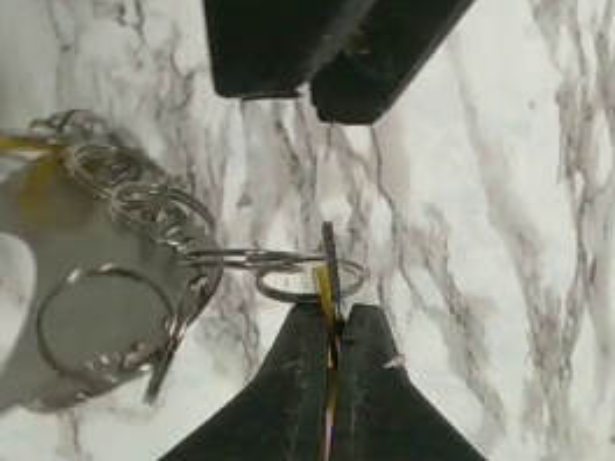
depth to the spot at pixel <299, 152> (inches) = 15
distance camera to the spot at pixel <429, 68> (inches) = 16
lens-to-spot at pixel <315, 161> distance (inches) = 15
